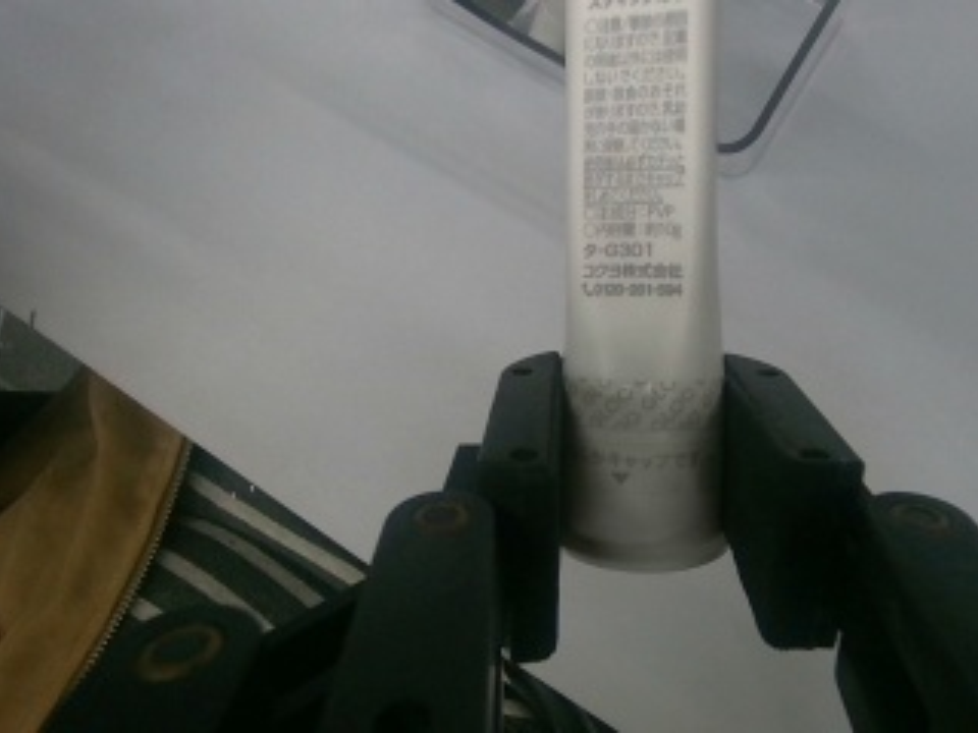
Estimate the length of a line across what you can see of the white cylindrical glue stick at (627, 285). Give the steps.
True span ≈ 1.9 cm
Endpoints: (569, 285), (716, 285)
Span in the image = 716 − 569 = 147 px
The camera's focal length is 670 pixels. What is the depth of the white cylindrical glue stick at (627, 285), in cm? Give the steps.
Distance = focal length × true span ÷ span in the image = 670 × 1.9 ÷ 147 = 8.7 cm
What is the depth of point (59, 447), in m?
0.40
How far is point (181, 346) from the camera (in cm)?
28.1
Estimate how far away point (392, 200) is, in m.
0.24
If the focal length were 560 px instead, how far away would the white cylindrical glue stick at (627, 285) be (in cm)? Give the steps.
Distance = focal length × true span ÷ span in the image = 560 × 1.9 ÷ 147 = 7.2 cm
